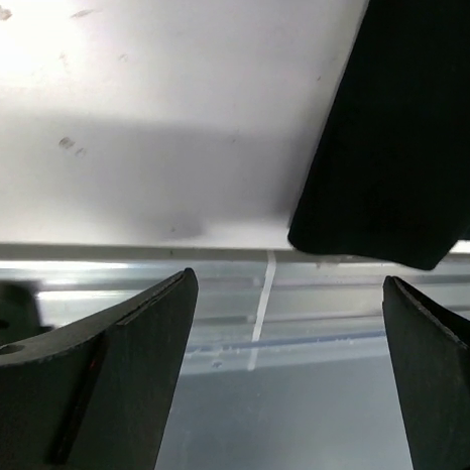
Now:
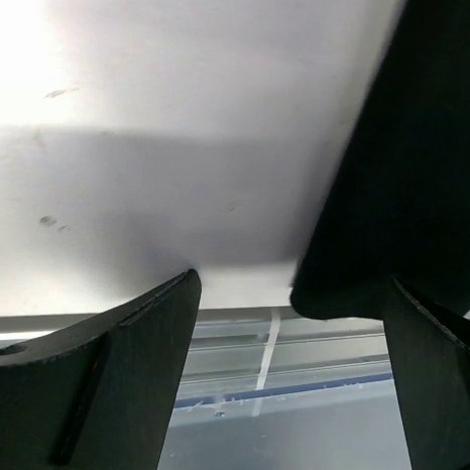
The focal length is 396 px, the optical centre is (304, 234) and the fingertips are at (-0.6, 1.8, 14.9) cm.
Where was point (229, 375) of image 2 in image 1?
[226, 323]
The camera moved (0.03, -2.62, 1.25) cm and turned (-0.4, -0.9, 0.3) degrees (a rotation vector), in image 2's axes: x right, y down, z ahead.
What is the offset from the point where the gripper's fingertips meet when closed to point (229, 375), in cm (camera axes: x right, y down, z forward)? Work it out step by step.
Same point in image 1: (226, 323)
Lens distortion: small
Corrected for the turn = (226, 323) rotated by (0.4, 0.9, -0.3) degrees = (233, 320)
Shift in y = 320 - 375 = -55 px
Pixels from centre = 320 - 234 = 86 px
Depth = (focal length * move down - pixels from centre * move ahead) / shift = (396 * (-2.62) - 86 * 1.25) / (-55) = (-1037.52 - 107.5) / (-55) = -1145.02 / (-55) = 20.8 cm
Right of the camera = (x - centre x) * depth / focal length = (229 - 304) * 20.8 / 396 = -3.9 cm
Down from the camera = (y - centre y) * depth / focal length = (375 - 234) * 20.8 / 396 = 7.4 cm
Offset = (right, down, depth) - fingertips = (-3.9, 7.4, 20.8) - (-0.6, 1.8, 14.9) = (-3.3, 5.6, 5.9) cm
Between the fingers? no
